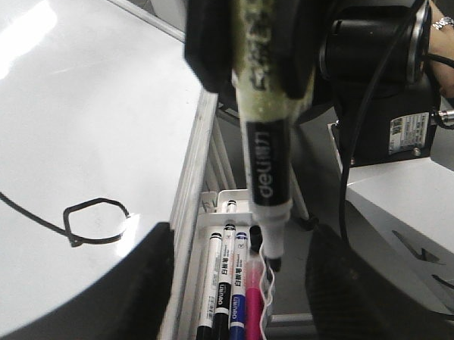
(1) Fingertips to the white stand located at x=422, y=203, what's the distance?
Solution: ~33.3 centimetres
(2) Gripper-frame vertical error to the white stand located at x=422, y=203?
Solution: 12.3 centimetres down
